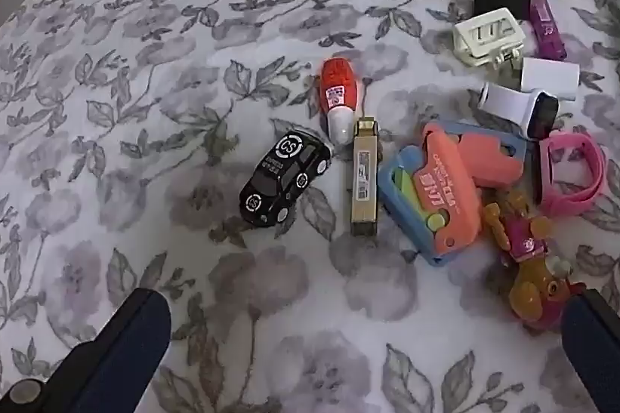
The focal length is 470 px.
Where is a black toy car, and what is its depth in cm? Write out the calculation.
Pixel: (299, 154)
Edge pixels: (247, 222), (316, 136)
Size in pixels = √((316 − 247)² + (222 − 136)²) = 110 px
Actual size ≈ 7.4 cm
Distance from the camera = focal length × actual size ÷ size in pixels = 470 × 7.4 ÷ 110 = 31.6 cm
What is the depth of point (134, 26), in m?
0.475
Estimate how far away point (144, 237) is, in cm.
30.8
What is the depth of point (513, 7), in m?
0.380
